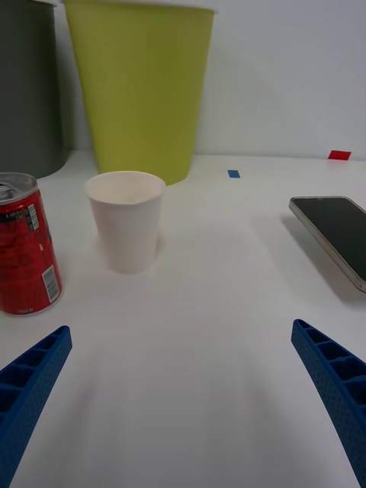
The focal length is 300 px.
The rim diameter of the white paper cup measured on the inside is 0.064 metres.
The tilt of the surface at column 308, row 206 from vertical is 89 deg.
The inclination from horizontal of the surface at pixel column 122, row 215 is 79 deg.
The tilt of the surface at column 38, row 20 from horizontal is 78 deg.
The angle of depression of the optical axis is 35 deg.
